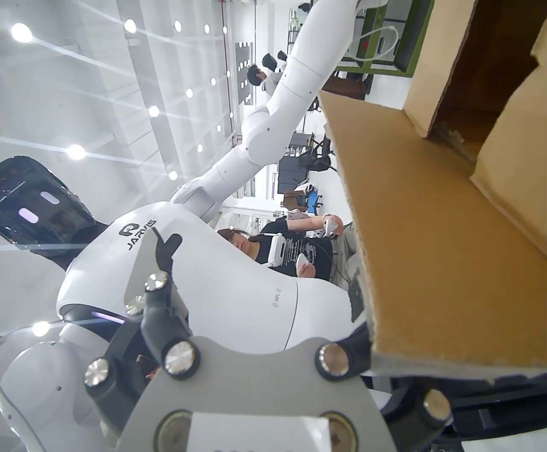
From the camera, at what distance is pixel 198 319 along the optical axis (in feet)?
1.144

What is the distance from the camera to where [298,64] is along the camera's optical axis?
35.2 centimetres

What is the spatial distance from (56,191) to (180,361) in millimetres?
547

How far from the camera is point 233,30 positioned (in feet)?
17.697

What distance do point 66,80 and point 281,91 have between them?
13.756ft

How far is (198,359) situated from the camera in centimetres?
5.8

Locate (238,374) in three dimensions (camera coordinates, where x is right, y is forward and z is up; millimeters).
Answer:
(-8, 55, -43)

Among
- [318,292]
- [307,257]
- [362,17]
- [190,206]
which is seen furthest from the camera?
[362,17]

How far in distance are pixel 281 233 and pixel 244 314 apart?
28.33 inches

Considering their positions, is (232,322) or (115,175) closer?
(232,322)

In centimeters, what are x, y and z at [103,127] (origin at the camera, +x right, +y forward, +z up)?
(-277.6, 334.3, 156.9)

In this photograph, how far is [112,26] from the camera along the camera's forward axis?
3115 millimetres

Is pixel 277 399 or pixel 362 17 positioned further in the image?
pixel 362 17

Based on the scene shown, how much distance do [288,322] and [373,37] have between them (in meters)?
1.738

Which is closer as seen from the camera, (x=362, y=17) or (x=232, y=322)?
(x=232, y=322)

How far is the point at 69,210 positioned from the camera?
1.354 feet

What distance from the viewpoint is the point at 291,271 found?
0.980 m

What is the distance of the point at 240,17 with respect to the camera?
16.909 feet

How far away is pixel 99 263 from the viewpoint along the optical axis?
329 millimetres

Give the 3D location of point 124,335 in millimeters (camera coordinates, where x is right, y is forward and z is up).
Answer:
(-53, 74, -43)

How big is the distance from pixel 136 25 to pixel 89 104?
1.824 meters

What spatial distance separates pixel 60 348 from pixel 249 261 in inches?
13.10

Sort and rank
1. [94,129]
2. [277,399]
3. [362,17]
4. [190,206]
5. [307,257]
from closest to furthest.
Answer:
[277,399] → [190,206] → [307,257] → [362,17] → [94,129]
